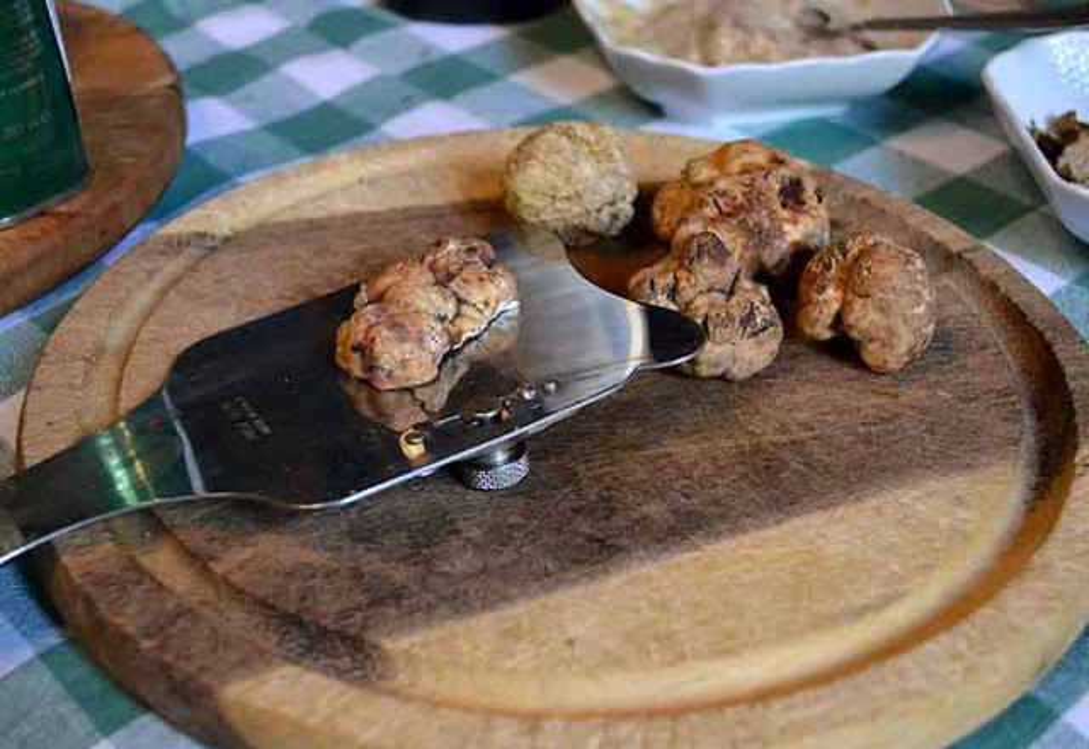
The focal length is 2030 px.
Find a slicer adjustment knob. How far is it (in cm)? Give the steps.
Location: (496, 468)
Edges: (458, 477), (528, 458)
Span in pixels = √((528 − 458)² + (477 − 458)²) = 73 px
Real span ≈ 1.7 cm
Distance from the camera = focal length × real span ÷ span in pixels = 2030 × 1.7 ÷ 73 = 47.3 cm
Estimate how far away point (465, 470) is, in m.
0.468
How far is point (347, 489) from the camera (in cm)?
44.8
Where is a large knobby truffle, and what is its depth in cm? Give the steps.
Location: (749, 203)
Edges: (667, 182), (827, 222)
Span in pixels = √((827 − 667)² + (222 − 182)²) = 165 px
Real span ≈ 4.3 cm
Distance from the camera = focal length × real span ÷ span in pixels = 2030 × 4.3 ÷ 165 = 52.9 cm
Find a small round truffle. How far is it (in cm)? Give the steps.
Location: (870, 300)
Edges: (809, 263), (931, 336)
Span in pixels = √((931 − 809)² + (336 − 263)²) = 142 px
Real span ≈ 3.5 cm
Distance from the camera = focal length × real span ÷ span in pixels = 2030 × 3.5 ÷ 142 = 50.0 cm
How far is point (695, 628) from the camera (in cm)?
43.6
